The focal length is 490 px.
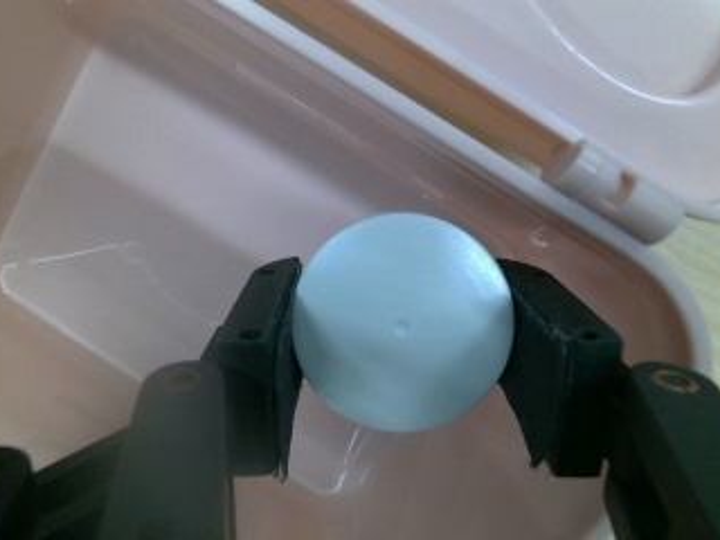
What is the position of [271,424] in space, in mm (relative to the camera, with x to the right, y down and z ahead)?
(-14, 23, 74)

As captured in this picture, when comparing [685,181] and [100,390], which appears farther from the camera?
[100,390]

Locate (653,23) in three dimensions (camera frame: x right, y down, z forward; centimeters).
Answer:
(6.3, -5.3, 10.4)

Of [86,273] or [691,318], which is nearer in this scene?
[691,318]

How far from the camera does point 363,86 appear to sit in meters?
0.080

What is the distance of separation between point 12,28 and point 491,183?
0.634 ft

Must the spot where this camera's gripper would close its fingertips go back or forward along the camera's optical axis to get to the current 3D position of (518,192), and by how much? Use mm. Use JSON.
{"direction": "back", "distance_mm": 29}

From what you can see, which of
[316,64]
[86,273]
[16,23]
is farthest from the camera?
[86,273]

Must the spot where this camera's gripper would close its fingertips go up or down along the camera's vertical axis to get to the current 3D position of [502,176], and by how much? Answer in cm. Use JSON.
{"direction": "up", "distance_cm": 2.2}

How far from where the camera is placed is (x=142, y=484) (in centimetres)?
5.0

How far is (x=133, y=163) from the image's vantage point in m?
0.214

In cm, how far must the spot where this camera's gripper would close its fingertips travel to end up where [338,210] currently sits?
10.4

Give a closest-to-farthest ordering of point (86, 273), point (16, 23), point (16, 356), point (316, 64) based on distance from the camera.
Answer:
point (316, 64)
point (16, 23)
point (16, 356)
point (86, 273)

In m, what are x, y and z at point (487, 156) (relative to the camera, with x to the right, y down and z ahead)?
(0.021, -0.019, 0.081)

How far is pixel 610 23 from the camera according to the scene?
0.104m

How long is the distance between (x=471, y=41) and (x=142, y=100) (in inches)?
6.43

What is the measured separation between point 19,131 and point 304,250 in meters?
0.131

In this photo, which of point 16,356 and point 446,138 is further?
point 16,356

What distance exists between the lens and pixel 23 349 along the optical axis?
8.19 inches

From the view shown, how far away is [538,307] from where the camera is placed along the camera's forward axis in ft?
0.263

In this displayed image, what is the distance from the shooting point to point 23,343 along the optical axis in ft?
0.695

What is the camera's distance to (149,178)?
21.5 cm

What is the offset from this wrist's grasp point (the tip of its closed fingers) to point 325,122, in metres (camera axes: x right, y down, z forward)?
(-0.022, -0.068, 0.092)

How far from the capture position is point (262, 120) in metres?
0.207

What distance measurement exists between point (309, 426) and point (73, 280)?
0.130 meters

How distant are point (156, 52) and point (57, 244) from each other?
0.098 meters

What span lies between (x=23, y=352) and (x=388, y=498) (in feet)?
0.576
